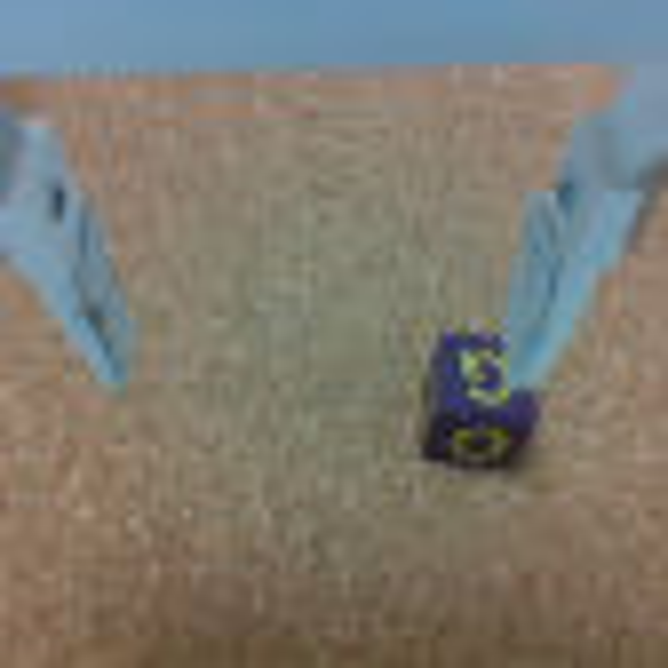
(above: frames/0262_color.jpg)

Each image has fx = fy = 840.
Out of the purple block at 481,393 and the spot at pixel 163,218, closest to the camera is the purple block at 481,393.
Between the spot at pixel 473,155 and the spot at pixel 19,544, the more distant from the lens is the spot at pixel 473,155.
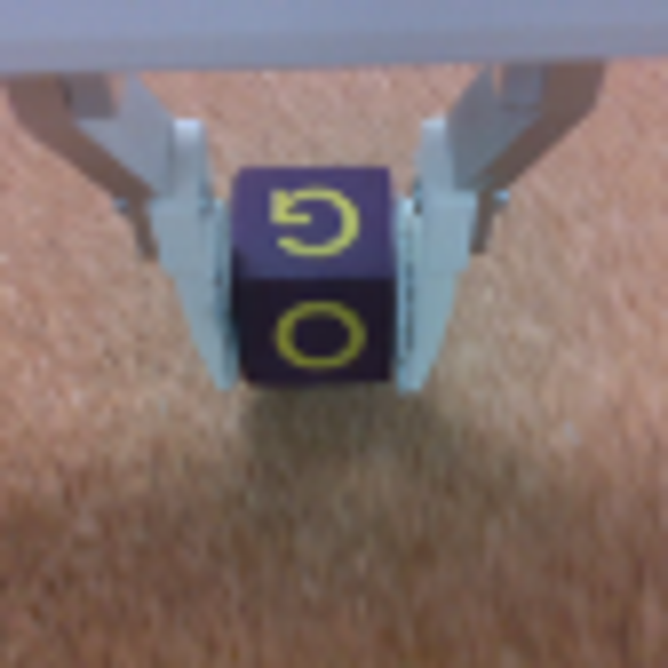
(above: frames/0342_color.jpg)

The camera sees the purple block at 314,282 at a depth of 17.0 centimeters.
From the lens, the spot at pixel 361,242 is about 17.4 centimeters away.
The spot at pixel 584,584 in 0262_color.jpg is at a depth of 29.0 centimeters.
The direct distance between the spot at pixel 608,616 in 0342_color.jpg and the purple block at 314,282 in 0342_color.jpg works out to 9.0 centimeters.
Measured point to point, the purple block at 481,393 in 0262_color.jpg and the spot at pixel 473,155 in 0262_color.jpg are 16.6 centimeters apart.
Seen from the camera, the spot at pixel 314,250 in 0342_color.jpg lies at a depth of 17.3 centimeters.
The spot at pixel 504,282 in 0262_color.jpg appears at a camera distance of 36.7 centimeters.
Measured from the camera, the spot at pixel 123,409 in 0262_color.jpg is 30.9 centimeters away.
